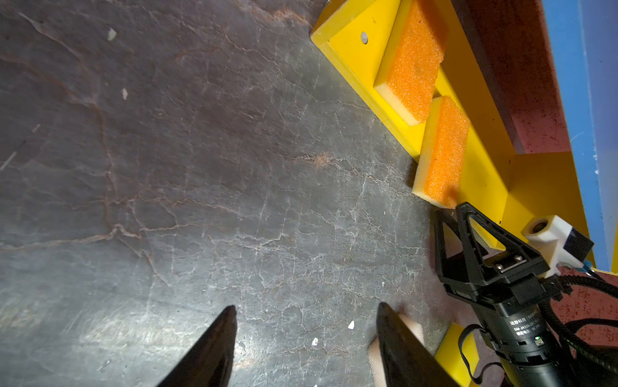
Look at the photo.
I want to know how far pixel x=75, y=88 is from the camera. Give it in centimeters. Reply in plain English.
11.3 cm from the camera.
I want to know how far pixel x=407, y=194 is from the camera. Give it in centimeters. Reply in plain English.
28.0 cm from the camera.
I want to know how far pixel x=298, y=371 is from the camera. Give it in centimeters. Reply in plain English.
19.9 cm from the camera.
I want to know how far pixel x=268, y=145 is from the camera. Give it in centimeters. Reply in plain English.
17.3 cm from the camera.
I want to know how far pixel x=460, y=302 is from the camera. Give it in centimeters. Reply in plain English.
38.1 cm from the camera.
I want to know how far pixel x=307, y=344 is from the camera. Give it in centimeters. Reply in plain English.
20.4 cm from the camera.
Kindly provide the distance between pixel x=75, y=88 and pixel x=298, y=371. Give it in centimeters. Reply in plain English.
The distance is about 24.9 cm.
Estimate depth: pixel x=532, y=73. Give it in centimeters. Reply in plain English.
Close to 40.9 cm.
